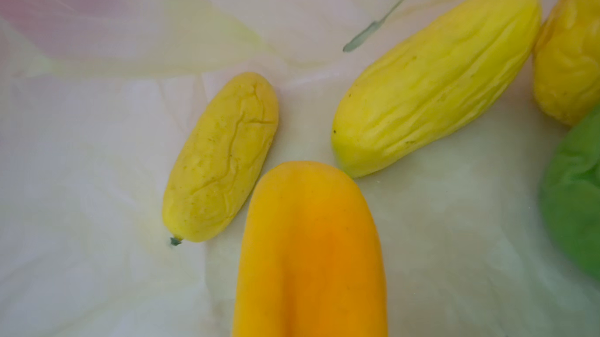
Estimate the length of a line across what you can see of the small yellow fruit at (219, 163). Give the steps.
Real size ≈ 10.5 cm
Edge pixels: (184, 239), (261, 75)
Size in pixels = √((261 − 184)² + (239 − 75)²) = 181 px
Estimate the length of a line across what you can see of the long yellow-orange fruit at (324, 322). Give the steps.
Real size ≈ 3.7 cm
Edge pixels: (233, 323), (387, 322)
Size in pixels = √((387 − 233)² + (323 − 322)²) = 154 px
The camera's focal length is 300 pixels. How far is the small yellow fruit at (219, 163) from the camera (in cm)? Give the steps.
Distance from the camera = focal length × real size ÷ size in pixels = 300 × 10.5 ÷ 181 = 17.4 cm
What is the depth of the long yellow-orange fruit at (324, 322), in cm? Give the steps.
Distance from the camera = focal length × real size ÷ size in pixels = 300 × 3.7 ÷ 154 = 7.2 cm
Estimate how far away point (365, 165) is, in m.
0.163
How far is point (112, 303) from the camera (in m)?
0.209
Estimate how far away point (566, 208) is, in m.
0.112
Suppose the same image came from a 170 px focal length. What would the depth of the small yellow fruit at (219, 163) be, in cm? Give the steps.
Distance from the camera = focal length × real size ÷ size in pixels = 170 × 10.5 ÷ 181 = 9.9 cm
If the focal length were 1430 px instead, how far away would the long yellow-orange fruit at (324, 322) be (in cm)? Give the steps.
Distance from the camera = focal length × real size ÷ size in pixels = 1430 × 3.7 ÷ 154 = 34.4 cm
